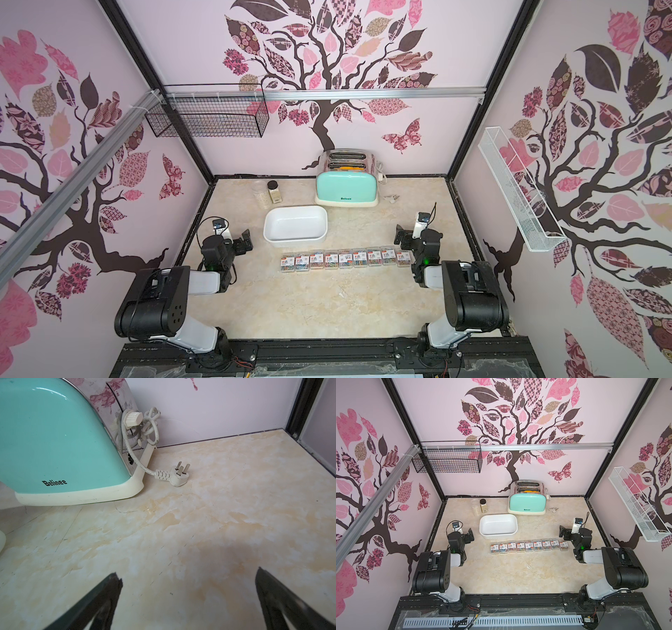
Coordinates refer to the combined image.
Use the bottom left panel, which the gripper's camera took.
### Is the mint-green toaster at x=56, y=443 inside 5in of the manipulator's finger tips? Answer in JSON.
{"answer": false}

